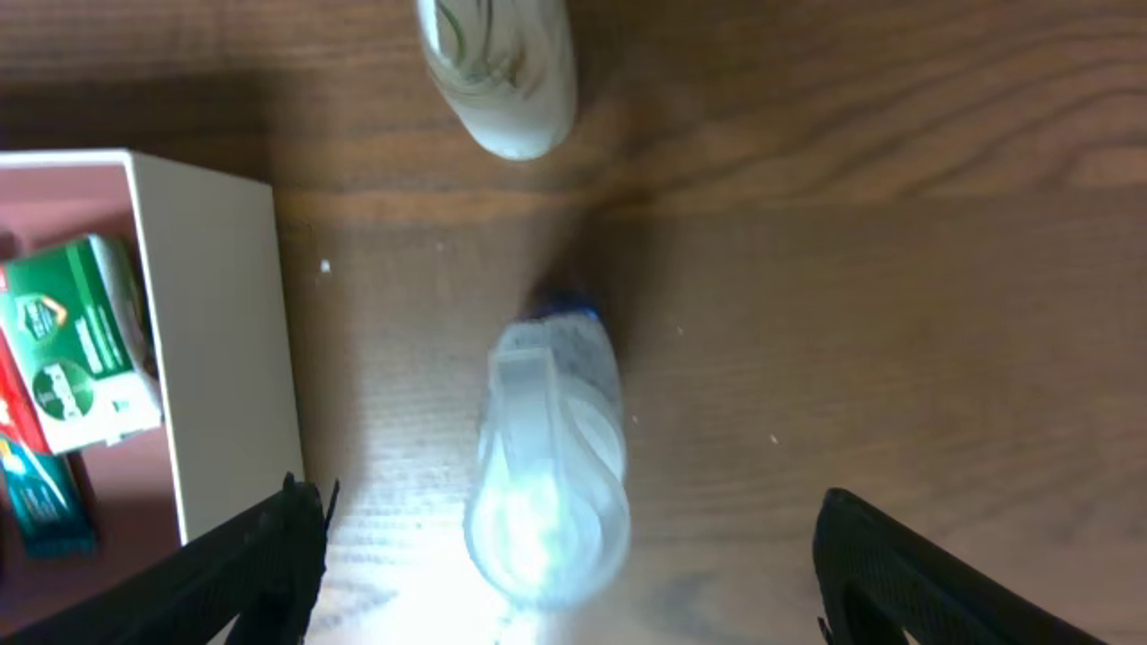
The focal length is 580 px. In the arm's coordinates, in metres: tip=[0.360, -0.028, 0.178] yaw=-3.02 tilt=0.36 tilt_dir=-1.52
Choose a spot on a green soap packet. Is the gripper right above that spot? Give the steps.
Green soap packet: at (58, 534)
Going straight down, the gripper lands at: (564, 484)
Gap right in the image ≈ -0.245 m
Gap up in the image ≈ -0.083 m
Image right, in the arm's axes = (cos(yaw), sin(yaw)) = (cos(-3.02), sin(-3.02)) = (-0.993, -0.121)
Image up, in the arm's axes = (-sin(yaw), cos(yaw)) = (0.121, -0.993)
Move = gap right × image right + gap up × image up = -0.245 × (-0.993, -0.121) + (-0.083) × (0.121, -0.993) = (0.233, 0.112) m
New position = tip + move = (0.360, -0.028) + (0.233, 0.112) = (0.593, 0.084) m
Length of the move = √(0.233² + 0.112²) = 0.259 m
Lined up (within 0.02 m)? 0.259 ≥ 0.02, so no
